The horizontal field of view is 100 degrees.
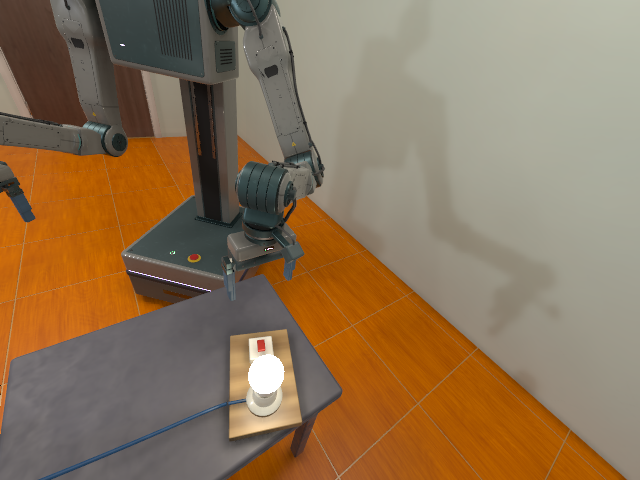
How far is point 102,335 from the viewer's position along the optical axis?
1.916 feet

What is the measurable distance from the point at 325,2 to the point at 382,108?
726 mm

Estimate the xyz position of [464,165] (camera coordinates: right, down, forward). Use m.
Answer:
(0.595, -0.307, 1.111)

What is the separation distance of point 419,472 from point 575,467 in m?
0.579

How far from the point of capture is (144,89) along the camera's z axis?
233.3cm

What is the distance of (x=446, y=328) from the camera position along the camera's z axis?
132.4 centimetres

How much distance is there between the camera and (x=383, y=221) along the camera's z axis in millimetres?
1552

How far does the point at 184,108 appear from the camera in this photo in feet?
3.200

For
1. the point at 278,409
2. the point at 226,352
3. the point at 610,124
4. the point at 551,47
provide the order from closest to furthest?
the point at 278,409 → the point at 226,352 → the point at 610,124 → the point at 551,47

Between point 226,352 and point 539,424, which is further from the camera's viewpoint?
point 539,424

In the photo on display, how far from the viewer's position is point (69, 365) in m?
0.528

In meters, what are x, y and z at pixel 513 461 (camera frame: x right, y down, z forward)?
(0.659, 0.754, 0.918)

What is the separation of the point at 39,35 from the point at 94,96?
1.913m

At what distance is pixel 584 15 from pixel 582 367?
111.3cm

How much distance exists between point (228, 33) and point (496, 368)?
1.603 metres

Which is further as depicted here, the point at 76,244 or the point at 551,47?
the point at 76,244

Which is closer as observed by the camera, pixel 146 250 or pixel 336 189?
pixel 146 250

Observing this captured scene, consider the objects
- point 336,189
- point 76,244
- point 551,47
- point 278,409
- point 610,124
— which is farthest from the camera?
point 336,189

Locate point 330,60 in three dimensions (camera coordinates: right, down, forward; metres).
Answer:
(0.061, -1.050, 1.577)

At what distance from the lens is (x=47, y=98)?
6.690 ft

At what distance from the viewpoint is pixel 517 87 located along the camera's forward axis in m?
0.909

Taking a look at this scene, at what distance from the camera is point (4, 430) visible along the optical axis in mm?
439

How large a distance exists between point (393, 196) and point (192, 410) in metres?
1.265
